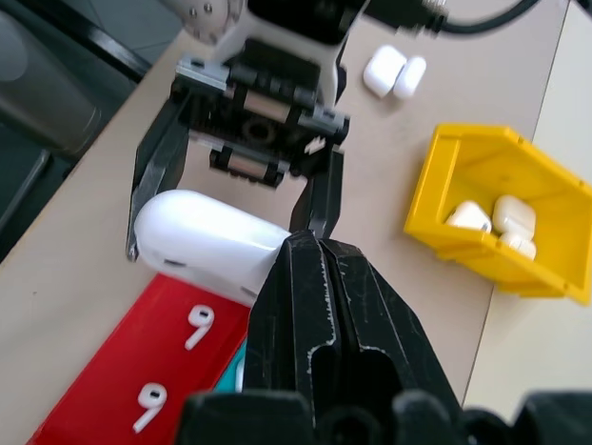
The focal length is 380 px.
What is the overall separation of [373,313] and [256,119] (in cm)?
10.3

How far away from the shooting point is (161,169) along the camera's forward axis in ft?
0.411

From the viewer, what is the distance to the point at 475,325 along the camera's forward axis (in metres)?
0.392

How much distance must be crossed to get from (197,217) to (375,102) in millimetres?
324

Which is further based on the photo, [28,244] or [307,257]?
[28,244]

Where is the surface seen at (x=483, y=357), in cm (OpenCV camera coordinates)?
(19.4, 14.1, 38.9)

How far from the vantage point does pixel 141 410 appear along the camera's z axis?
0.252 meters

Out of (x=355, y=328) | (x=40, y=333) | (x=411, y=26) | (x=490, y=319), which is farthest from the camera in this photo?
(x=490, y=319)

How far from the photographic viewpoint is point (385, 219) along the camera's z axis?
36.3 centimetres

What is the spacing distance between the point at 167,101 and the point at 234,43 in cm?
3.9

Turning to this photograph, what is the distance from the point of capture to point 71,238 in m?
0.262

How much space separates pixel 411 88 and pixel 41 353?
0.378m

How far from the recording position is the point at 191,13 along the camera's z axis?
24.8 cm

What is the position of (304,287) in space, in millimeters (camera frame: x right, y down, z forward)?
(1, 11, 66)

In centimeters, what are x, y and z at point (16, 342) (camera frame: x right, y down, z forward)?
(-18.2, 7.8, 23.9)

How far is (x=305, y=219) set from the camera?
0.139m

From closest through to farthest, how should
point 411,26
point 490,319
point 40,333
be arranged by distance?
1. point 411,26
2. point 40,333
3. point 490,319

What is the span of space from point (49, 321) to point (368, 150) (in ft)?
0.981

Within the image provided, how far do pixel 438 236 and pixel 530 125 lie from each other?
0.902 feet

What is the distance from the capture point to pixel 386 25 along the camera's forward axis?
0.518ft

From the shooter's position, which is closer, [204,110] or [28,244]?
[204,110]

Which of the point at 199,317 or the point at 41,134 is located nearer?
the point at 199,317

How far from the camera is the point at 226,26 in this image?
25.3cm
